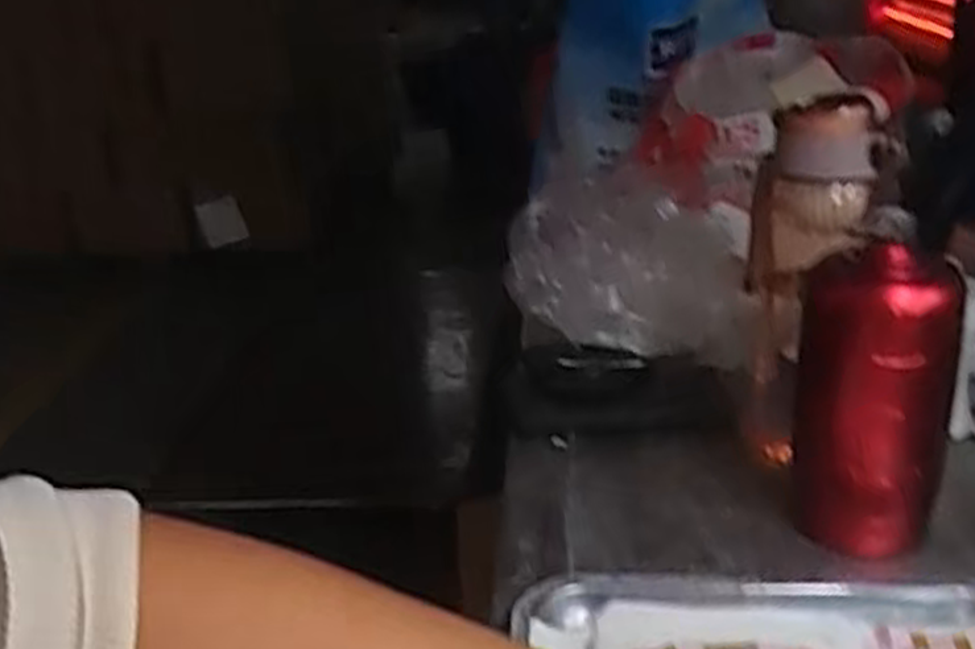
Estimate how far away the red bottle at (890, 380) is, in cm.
56.3
